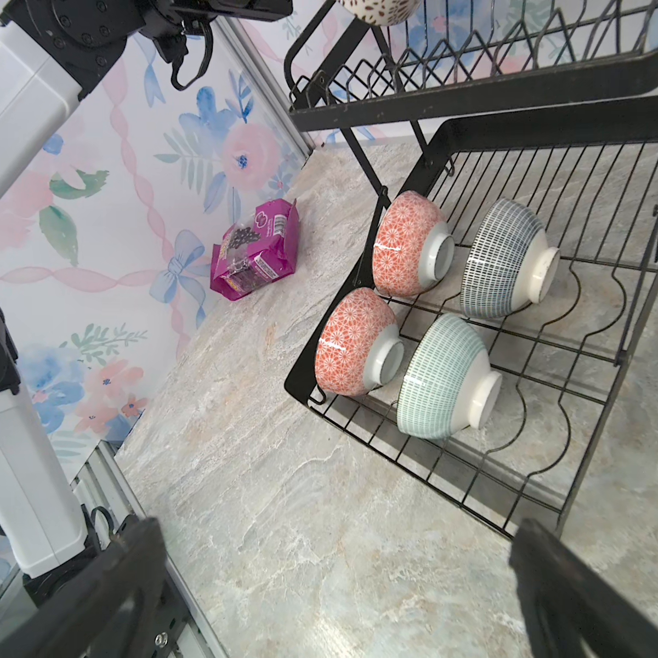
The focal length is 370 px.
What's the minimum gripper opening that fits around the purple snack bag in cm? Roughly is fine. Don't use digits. Twelve centimetres
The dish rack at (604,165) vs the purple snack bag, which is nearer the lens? The dish rack
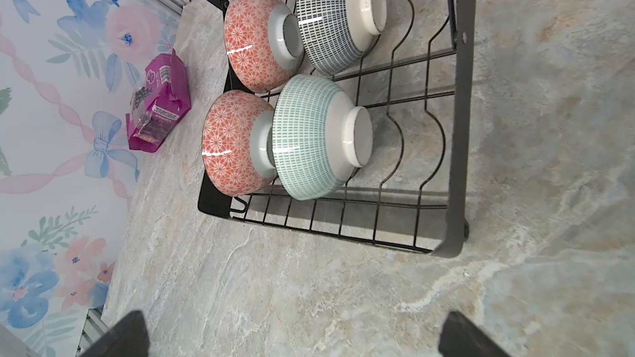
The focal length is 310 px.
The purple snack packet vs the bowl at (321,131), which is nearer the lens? The bowl
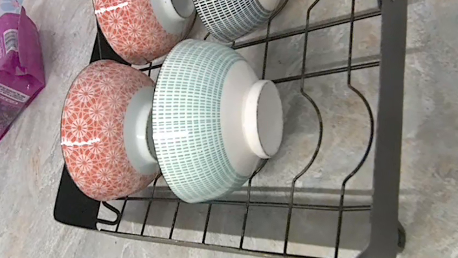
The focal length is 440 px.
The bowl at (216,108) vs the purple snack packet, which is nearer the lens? The bowl
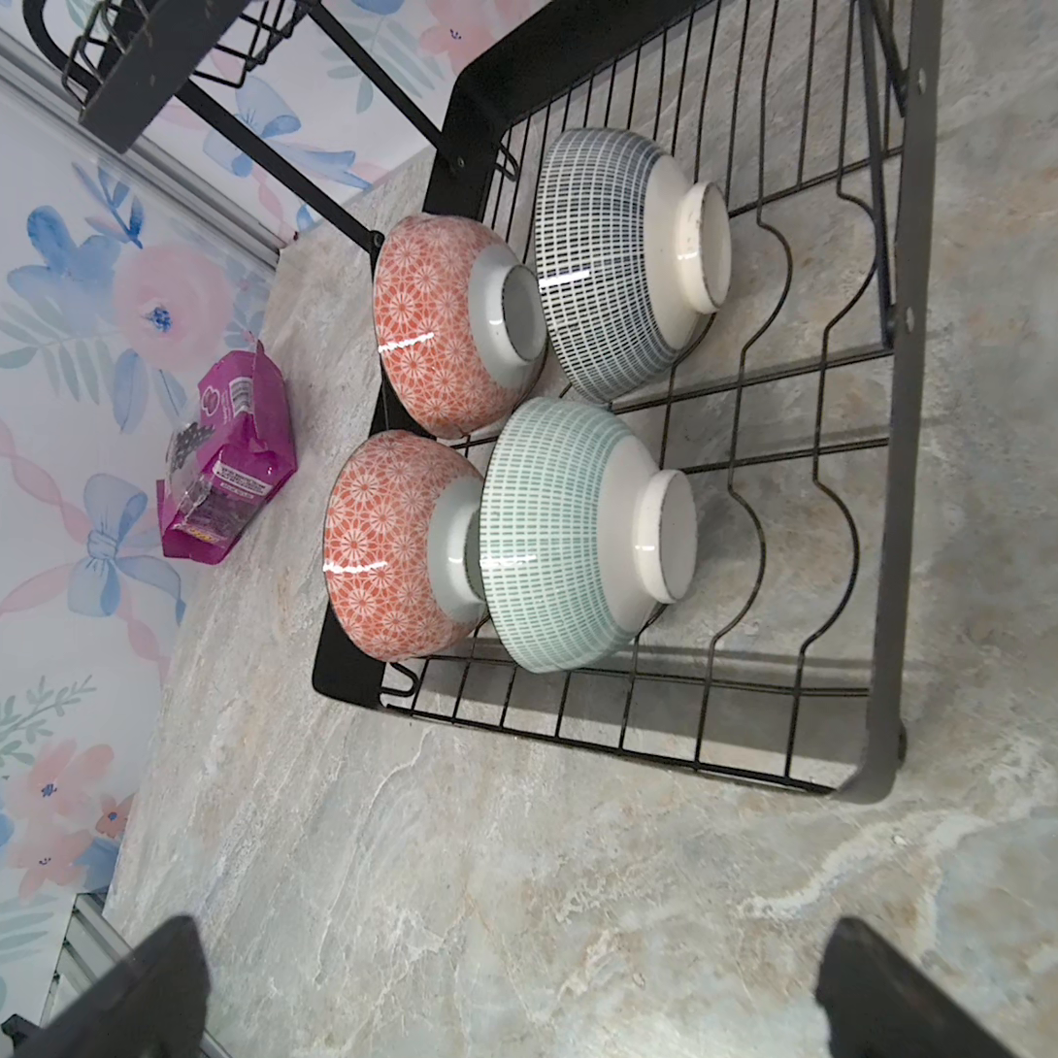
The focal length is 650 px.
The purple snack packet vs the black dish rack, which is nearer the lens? The black dish rack
